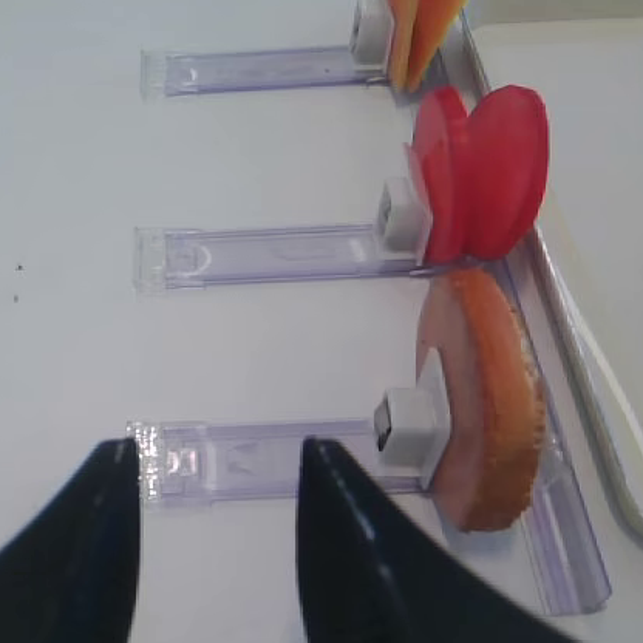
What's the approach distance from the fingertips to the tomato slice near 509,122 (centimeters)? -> around 23.2 centimetres
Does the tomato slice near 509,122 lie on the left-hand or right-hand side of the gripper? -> right
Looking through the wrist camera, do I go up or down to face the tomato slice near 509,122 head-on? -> up
